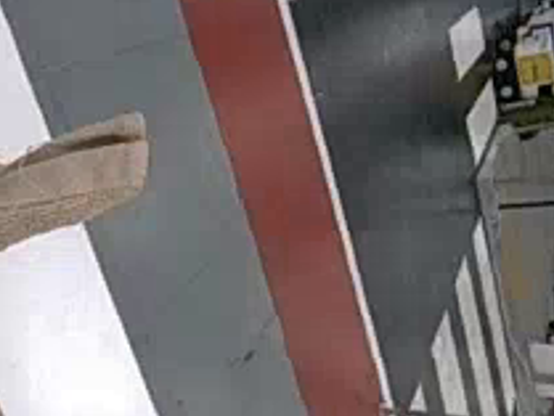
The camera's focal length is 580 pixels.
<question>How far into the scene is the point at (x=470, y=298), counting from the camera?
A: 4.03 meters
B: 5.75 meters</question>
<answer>B</answer>
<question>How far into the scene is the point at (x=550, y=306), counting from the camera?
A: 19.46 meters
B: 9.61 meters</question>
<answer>B</answer>
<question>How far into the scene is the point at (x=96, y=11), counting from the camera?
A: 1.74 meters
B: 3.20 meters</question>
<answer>A</answer>
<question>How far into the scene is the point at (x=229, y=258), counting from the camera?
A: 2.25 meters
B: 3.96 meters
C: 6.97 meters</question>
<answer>A</answer>
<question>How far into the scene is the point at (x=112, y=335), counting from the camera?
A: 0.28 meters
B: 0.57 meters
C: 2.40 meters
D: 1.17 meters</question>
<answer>B</answer>
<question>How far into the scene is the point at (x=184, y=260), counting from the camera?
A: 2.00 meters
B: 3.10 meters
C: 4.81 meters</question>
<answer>A</answer>
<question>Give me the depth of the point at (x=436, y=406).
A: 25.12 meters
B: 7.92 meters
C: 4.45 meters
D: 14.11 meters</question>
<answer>C</answer>
